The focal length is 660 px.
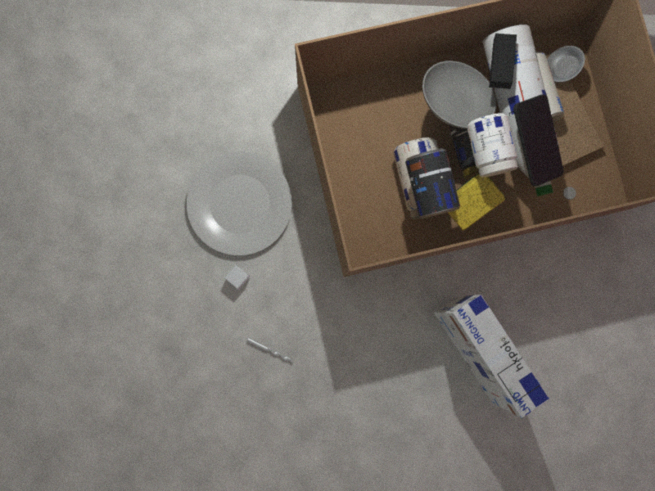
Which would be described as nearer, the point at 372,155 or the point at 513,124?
the point at 513,124

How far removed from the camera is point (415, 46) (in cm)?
126.1

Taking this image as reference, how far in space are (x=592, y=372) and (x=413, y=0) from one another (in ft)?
4.680

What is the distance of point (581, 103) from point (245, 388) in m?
0.877

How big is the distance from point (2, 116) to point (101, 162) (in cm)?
22.1

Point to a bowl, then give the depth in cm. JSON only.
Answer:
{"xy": [566, 63], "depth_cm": 131.2}

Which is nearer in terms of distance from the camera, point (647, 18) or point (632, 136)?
point (632, 136)

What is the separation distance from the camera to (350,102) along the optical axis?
133.8 centimetres

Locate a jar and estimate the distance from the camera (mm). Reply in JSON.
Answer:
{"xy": [492, 145], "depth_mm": 1119}

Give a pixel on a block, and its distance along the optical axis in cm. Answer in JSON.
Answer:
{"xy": [237, 277], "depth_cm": 127.0}

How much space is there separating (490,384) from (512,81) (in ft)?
1.816

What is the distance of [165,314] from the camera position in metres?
1.294

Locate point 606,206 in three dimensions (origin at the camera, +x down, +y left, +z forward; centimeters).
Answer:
(-7.9, -56.3, 133.0)

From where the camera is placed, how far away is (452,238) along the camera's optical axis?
1317 millimetres

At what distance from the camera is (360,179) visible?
132.4 centimetres

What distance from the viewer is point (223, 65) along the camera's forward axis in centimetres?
134.3

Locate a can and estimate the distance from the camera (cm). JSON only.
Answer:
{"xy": [432, 183], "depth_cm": 112.8}

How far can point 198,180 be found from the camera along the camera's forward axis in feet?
4.284

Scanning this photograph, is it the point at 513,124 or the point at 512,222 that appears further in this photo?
the point at 512,222

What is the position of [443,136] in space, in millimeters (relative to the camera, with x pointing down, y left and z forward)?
(-222, -235, 1336)

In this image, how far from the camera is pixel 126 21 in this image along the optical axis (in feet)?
4.419
